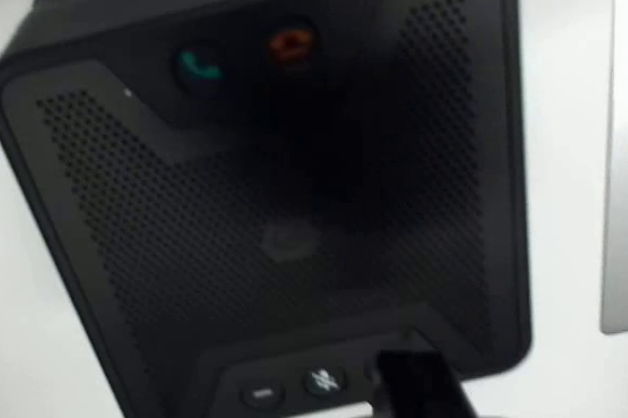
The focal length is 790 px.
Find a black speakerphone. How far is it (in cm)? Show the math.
Position in the image: (229, 217)
Edge pixels: (38, 224), (521, 123)
Span in the image = √((521 − 38)² + (224 − 123)²) = 493 px
Real span ≈ 11.3 cm
Depth = focal length × real span ÷ span in the image = 790 × 11.3 ÷ 493 = 18.1 cm
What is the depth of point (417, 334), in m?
0.21
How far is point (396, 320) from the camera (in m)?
0.20
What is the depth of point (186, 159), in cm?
17.6
